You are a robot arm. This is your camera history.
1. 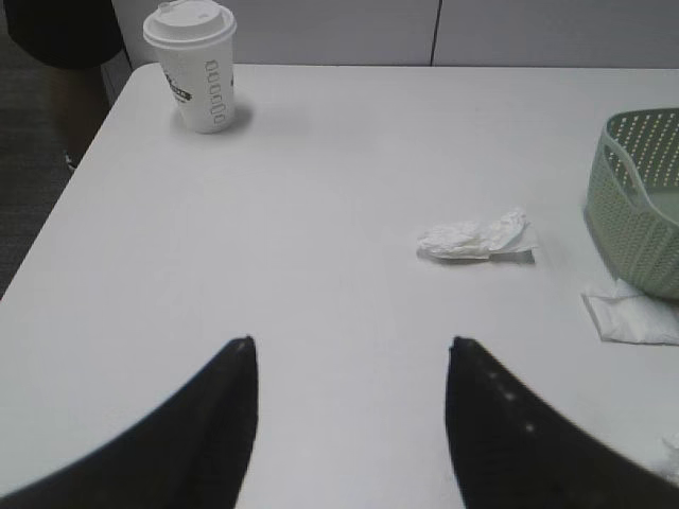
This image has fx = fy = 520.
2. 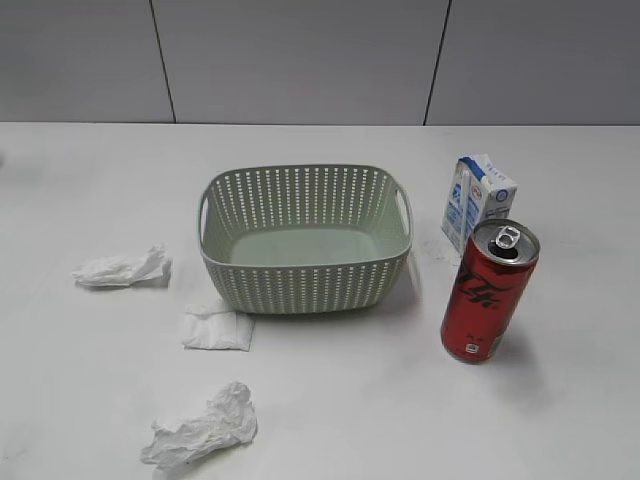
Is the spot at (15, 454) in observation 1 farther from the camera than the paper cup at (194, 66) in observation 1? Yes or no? no
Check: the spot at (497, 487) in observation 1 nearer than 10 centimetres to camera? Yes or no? yes
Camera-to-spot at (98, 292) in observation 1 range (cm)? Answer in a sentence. It's roughly 43.0 centimetres from the lens.
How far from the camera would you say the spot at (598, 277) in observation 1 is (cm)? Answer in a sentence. I'd estimate 45.2 centimetres.
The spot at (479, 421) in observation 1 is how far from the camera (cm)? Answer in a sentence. I'd say 9.5 centimetres.
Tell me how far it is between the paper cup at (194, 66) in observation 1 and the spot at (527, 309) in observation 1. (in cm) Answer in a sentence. My estimate is 38.2 centimetres.
